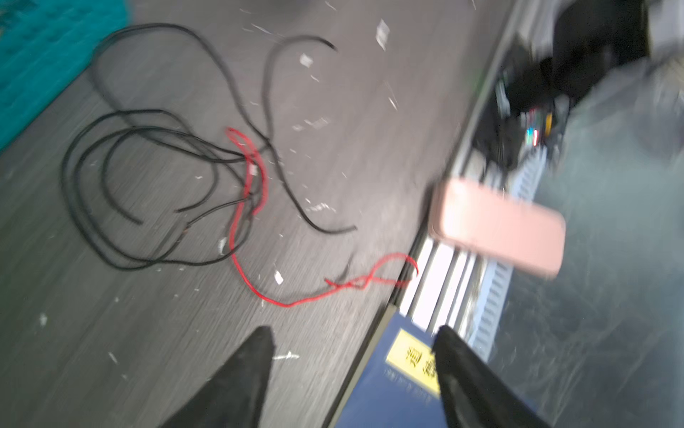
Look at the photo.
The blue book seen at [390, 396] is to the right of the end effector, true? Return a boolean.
True
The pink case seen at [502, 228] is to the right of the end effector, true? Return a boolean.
True
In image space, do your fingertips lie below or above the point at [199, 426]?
Above
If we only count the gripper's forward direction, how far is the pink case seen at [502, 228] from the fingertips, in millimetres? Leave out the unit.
180
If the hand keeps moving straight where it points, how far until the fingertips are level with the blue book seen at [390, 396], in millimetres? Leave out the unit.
67
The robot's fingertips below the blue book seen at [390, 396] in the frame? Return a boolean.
False
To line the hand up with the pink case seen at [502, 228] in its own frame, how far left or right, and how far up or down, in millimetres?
right: 183, down: 62
